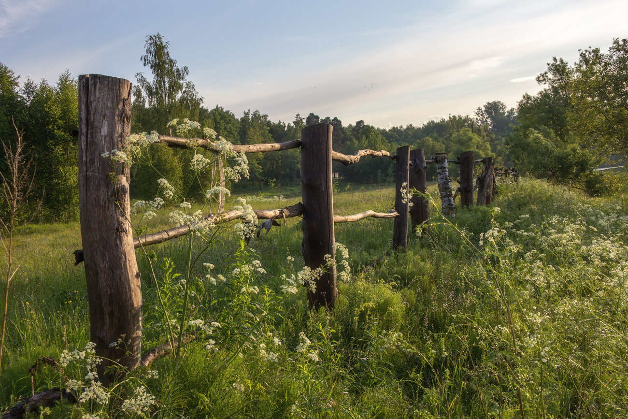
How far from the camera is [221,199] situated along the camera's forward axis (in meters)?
2.23

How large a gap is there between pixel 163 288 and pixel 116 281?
0.33 metres

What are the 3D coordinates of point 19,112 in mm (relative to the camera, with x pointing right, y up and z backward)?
(-19024, 6242, -19609)

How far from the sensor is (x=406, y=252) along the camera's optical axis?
5.55 metres

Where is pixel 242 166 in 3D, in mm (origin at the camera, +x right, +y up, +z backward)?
(-550, 326, -2328)

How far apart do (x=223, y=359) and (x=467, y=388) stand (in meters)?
1.96

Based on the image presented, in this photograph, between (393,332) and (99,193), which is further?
(393,332)

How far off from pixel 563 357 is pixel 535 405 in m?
0.83

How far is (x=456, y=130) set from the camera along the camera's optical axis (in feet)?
256

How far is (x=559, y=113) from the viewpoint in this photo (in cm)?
3225

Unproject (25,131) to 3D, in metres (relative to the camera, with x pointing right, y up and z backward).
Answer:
(-17.91, 4.83, -18.86)

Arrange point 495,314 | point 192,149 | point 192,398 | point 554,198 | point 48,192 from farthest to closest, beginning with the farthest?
point 48,192 → point 554,198 → point 495,314 → point 192,149 → point 192,398

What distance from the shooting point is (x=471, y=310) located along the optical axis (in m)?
3.43

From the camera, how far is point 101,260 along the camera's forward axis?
2.15 meters

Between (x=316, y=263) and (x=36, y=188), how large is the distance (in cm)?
2381

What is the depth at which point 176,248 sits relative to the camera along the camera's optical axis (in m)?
6.39

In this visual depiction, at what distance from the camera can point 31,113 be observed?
1992 cm

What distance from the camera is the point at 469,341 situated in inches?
121

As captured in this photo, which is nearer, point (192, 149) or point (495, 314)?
point (192, 149)

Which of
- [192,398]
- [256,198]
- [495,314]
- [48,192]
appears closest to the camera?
[192,398]

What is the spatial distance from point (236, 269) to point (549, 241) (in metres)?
3.14

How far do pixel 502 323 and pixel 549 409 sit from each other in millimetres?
1186

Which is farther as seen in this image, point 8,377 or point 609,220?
point 609,220
